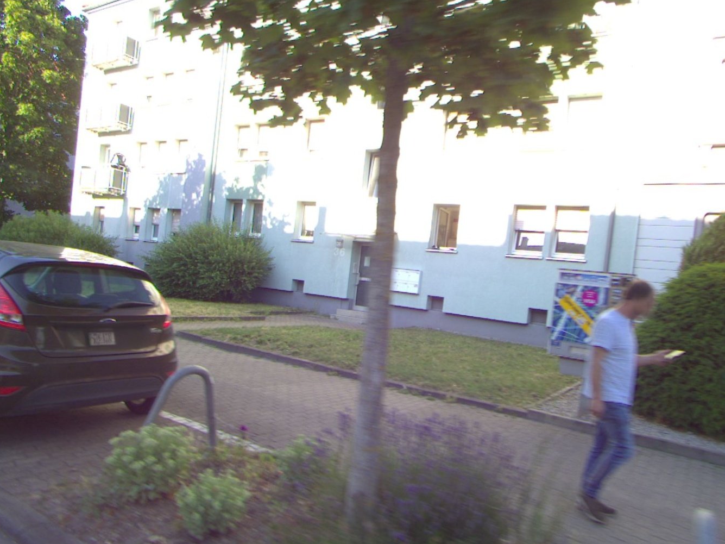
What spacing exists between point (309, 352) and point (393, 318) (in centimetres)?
668

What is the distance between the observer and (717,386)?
5.72 meters

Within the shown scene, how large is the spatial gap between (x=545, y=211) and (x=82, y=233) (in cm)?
1827

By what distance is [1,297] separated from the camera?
4033 mm

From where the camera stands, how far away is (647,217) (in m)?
12.4

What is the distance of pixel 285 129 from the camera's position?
3385 millimetres

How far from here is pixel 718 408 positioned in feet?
18.6

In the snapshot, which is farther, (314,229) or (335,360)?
(314,229)

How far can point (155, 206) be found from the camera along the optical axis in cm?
2327

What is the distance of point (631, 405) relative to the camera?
3585 millimetres

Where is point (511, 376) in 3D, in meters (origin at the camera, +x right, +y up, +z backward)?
(2.47, -1.66, -8.59)

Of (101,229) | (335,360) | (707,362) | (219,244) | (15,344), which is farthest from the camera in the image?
(101,229)

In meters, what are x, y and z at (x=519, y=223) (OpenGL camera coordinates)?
(4.32, 1.28, -14.46)

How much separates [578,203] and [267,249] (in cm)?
1097

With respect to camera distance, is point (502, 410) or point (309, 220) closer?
point (502, 410)

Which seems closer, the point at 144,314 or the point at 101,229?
the point at 144,314

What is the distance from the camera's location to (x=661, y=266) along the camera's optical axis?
12.1 metres

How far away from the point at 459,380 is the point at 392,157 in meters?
5.53

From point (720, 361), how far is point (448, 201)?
10.2 m

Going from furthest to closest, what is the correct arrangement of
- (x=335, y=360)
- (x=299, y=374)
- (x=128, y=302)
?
(x=335, y=360) → (x=299, y=374) → (x=128, y=302)

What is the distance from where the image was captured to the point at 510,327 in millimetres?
14207

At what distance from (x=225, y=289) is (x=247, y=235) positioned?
3060 mm

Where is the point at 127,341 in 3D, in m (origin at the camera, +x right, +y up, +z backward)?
(-1.87, -0.54, -4.46)
